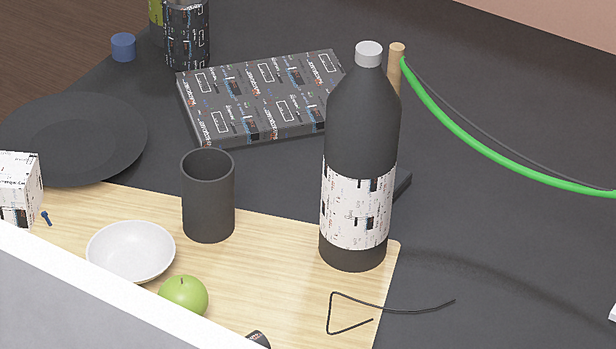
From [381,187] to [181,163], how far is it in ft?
0.836

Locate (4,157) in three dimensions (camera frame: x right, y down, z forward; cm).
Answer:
(-38.9, -2.2, 151.5)

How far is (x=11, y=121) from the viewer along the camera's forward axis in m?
1.663

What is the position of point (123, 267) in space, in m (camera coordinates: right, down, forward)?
(-0.230, 0.116, 1.473)

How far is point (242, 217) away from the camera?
5.104 feet

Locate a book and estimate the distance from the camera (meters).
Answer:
[259,98], 1.723 meters

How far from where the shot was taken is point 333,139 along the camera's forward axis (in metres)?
1.367

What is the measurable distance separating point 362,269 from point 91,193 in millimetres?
383

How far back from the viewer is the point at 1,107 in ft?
10.070

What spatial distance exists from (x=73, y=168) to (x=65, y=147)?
0.048m

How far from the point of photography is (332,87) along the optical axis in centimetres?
175.0

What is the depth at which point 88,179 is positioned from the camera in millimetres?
1579

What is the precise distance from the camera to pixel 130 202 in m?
1.571

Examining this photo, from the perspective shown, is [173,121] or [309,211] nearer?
[309,211]

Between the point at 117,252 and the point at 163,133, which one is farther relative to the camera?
the point at 163,133

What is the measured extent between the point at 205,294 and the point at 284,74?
0.484 meters

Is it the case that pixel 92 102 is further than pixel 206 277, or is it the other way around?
pixel 92 102

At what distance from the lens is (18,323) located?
74.7 centimetres
